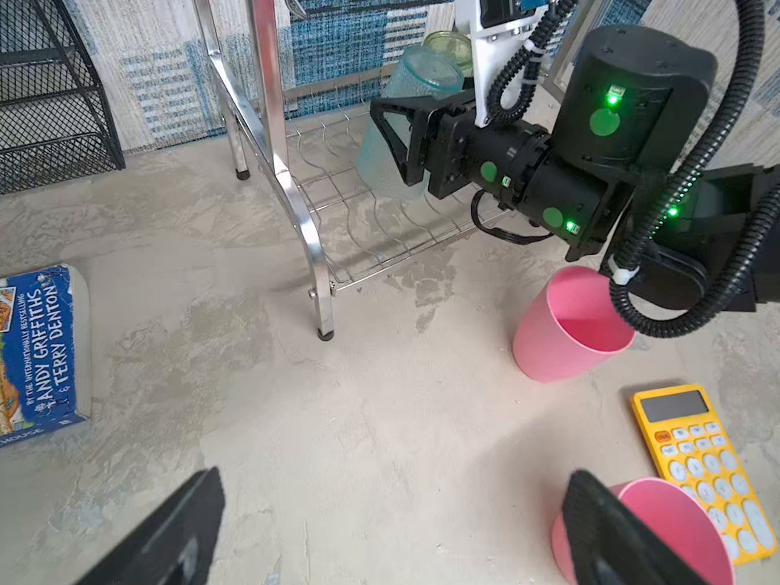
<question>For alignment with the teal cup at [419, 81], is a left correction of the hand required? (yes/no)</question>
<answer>No</answer>
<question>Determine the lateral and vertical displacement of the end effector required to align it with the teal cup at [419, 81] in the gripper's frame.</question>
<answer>1.2 inches right, 2.9 inches up</answer>
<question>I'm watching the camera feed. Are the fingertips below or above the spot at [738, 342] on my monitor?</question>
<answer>Below</answer>
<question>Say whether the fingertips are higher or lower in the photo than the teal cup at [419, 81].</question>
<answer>Lower</answer>
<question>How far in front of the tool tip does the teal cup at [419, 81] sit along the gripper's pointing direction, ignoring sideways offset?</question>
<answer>12.2 inches</answer>
